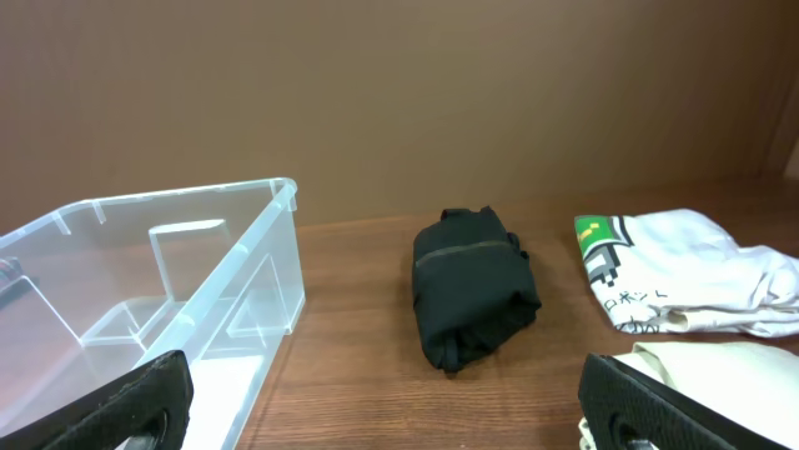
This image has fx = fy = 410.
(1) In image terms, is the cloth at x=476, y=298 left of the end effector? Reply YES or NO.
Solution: NO
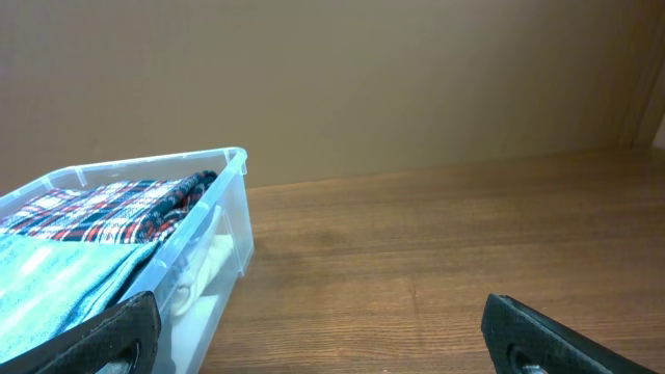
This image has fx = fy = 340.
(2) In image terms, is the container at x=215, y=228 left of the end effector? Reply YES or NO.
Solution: YES
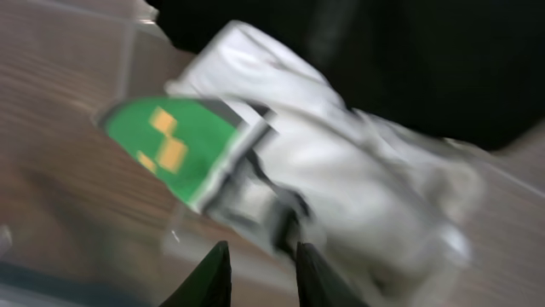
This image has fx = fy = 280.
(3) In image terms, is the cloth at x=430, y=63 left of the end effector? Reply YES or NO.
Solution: NO
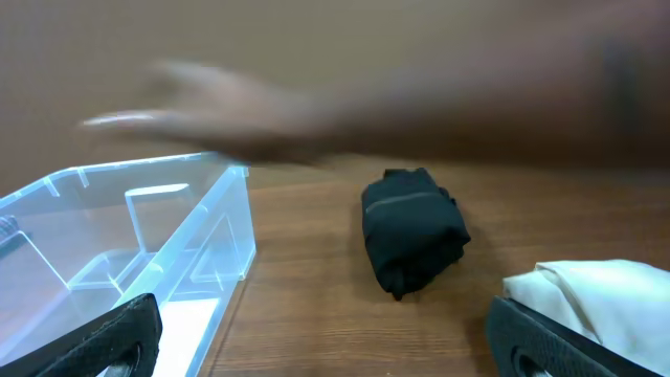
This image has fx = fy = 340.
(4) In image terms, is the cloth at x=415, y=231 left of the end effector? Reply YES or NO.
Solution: NO
